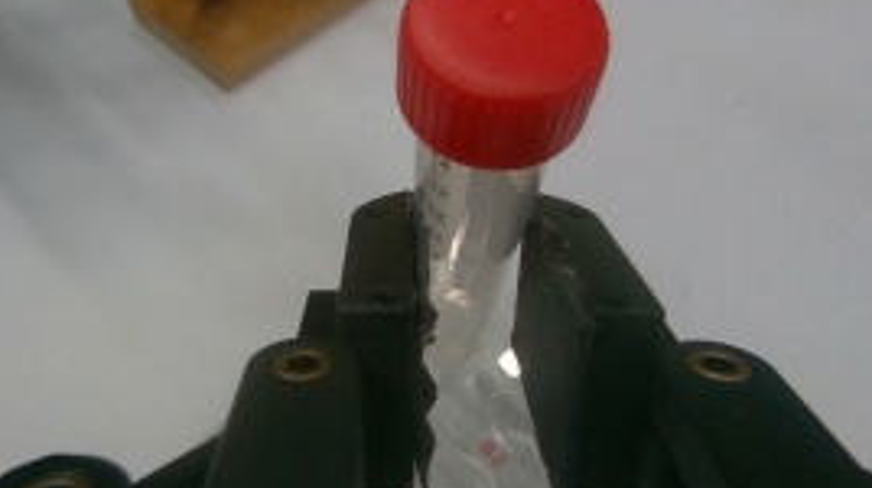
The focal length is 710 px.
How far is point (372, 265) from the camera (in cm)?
8.3
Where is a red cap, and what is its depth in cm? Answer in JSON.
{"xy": [502, 21], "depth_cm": 5.6}
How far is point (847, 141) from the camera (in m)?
0.280
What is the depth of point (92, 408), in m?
0.218
